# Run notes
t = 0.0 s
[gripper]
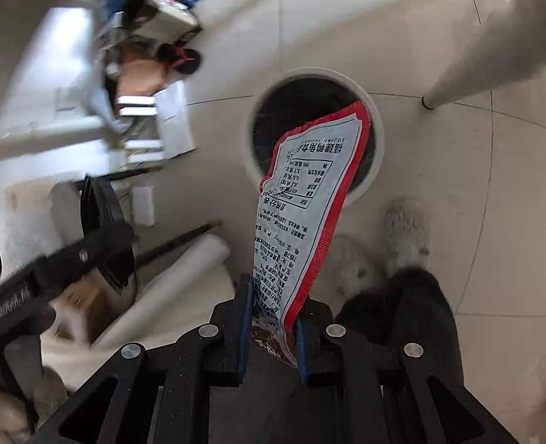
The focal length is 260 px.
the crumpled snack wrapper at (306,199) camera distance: 3.8 inches
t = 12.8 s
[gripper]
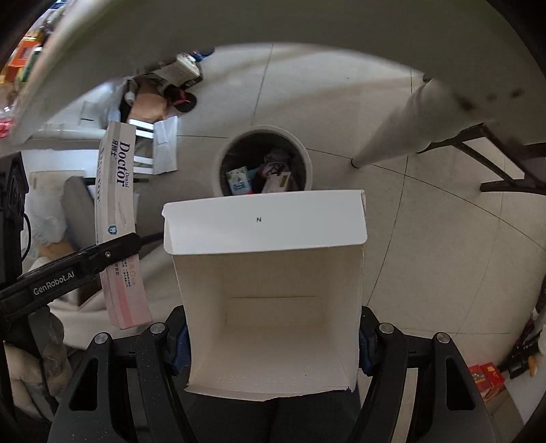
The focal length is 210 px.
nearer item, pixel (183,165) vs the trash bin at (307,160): the trash bin at (307,160)
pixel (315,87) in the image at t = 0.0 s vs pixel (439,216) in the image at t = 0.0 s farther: pixel (439,216) in the image at t = 0.0 s
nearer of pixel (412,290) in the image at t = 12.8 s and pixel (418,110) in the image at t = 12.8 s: pixel (418,110) in the image at t = 12.8 s
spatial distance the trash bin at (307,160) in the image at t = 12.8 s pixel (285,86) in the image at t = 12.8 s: 17.7 inches
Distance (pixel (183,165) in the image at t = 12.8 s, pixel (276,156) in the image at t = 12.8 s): 18.6 inches
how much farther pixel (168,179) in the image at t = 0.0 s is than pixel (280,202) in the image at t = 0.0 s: 31.1 inches
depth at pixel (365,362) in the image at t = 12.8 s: 2.9 inches
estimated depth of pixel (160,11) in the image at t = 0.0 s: 19.8 inches
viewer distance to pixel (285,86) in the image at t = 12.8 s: 26.2 inches
